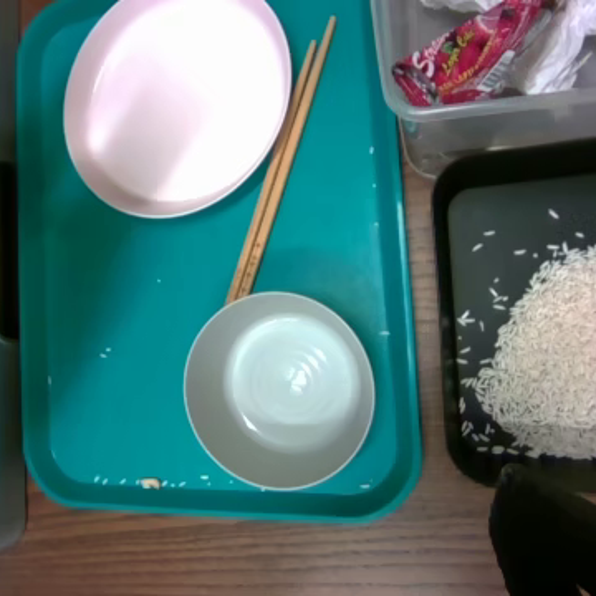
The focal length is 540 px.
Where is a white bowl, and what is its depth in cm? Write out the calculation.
Pixel: (278, 373)
Edges: (279, 293), (279, 489)
Span in the image = 489 − 293 = 196 px
Real span ≈ 12.1 cm
Depth = focal length × real span ÷ span in the image = 540 × 12.1 ÷ 196 = 33.3 cm
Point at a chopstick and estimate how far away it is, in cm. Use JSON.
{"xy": [278, 171], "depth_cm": 38.1}
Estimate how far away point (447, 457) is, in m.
0.336
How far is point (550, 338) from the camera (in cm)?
31.8
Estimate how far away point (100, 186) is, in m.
0.421
